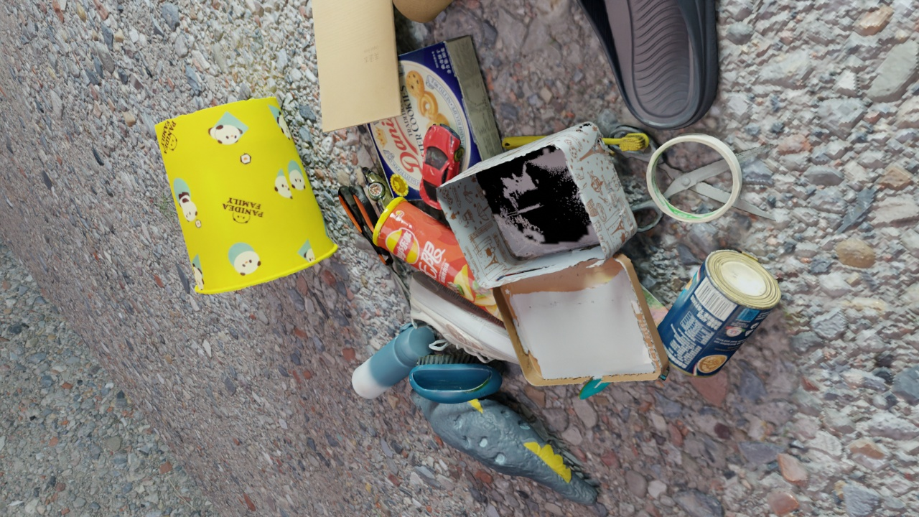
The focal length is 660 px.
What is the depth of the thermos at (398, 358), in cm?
108.7
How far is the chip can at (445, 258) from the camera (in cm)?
83.5
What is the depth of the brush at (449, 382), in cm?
95.3
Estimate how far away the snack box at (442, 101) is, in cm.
81.1
